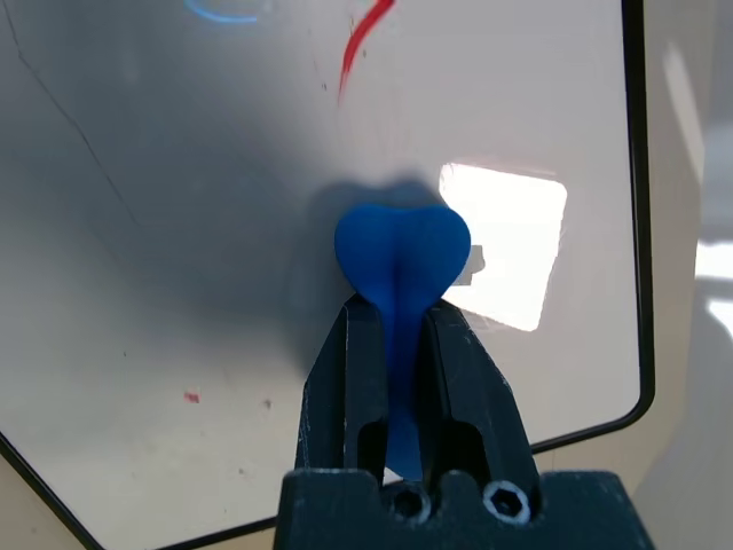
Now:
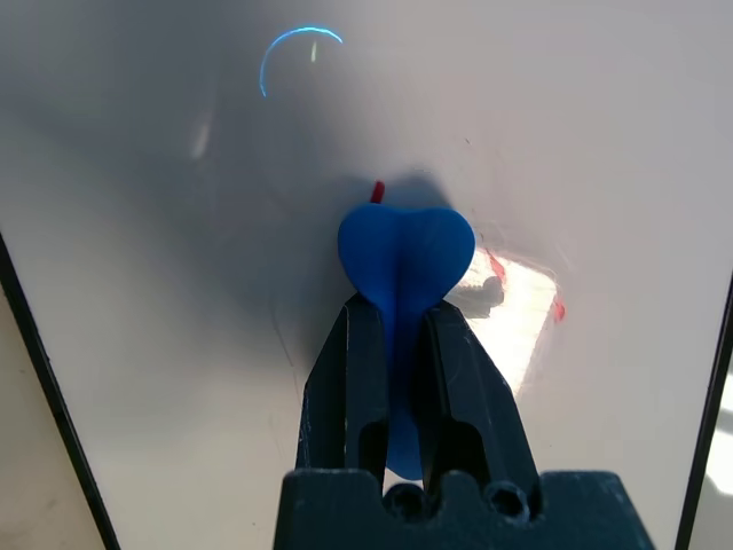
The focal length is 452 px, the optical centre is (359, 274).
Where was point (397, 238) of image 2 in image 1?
moved
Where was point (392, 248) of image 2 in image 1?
moved
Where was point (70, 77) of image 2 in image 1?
out of view
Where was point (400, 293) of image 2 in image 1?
moved
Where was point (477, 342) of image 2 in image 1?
on the gripper
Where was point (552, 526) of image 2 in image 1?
on the gripper
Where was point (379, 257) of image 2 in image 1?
moved
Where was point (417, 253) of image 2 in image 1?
moved
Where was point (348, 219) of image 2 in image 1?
moved
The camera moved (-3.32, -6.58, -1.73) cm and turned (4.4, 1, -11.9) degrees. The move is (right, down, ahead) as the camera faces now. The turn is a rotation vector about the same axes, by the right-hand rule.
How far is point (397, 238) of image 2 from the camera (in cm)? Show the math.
Match in image 1: it moved, so can't triangulate
Estimated depth ≈ 11.4 cm
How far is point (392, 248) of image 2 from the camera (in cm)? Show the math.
Match in image 1: it moved, so can't triangulate
Estimated depth ≈ 11.4 cm
